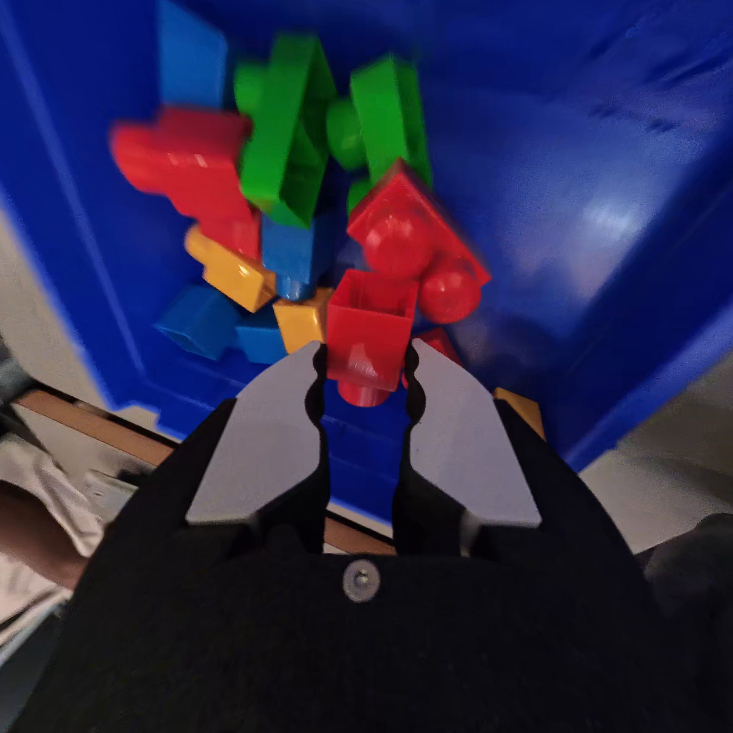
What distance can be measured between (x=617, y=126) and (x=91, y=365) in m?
0.286

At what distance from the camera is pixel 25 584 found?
2.283ft

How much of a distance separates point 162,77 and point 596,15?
6.62 inches

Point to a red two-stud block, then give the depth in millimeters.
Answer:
[412, 234], 113 millimeters

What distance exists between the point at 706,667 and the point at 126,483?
1.919 ft

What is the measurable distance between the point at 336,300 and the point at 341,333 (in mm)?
13

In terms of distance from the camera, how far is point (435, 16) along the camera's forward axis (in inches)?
3.49

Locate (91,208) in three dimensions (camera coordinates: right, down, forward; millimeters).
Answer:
(-131, -75, 146)

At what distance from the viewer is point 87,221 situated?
147mm

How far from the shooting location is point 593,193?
145 mm

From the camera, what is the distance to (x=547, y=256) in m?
0.165

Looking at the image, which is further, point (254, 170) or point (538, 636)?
point (254, 170)

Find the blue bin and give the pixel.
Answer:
[594,198]

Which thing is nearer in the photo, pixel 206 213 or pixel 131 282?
pixel 206 213

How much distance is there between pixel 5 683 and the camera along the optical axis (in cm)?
221.7

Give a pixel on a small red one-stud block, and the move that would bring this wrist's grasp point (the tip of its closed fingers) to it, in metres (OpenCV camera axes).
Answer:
(368, 329), offset (0.002, -0.004, -0.028)

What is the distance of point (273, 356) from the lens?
0.225 metres

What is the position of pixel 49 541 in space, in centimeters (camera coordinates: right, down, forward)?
(-65.4, 36.1, 63.5)

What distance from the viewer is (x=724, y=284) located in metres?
0.118

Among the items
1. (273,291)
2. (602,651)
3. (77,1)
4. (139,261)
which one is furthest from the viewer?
(273,291)
